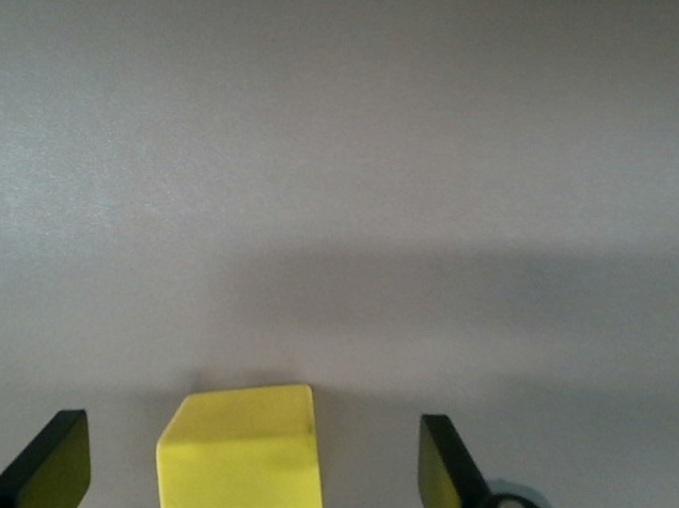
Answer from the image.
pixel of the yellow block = (242, 476)
